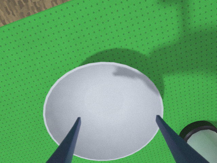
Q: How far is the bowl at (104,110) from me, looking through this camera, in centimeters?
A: 27.7 cm.
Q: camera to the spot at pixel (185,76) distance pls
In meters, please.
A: 0.260 m.
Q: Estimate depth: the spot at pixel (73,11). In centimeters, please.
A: 20.7 cm.
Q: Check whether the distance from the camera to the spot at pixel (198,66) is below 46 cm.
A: Yes.
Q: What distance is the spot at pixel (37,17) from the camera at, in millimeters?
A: 207 mm.
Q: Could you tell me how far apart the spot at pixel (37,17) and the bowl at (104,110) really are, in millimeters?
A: 206 mm.
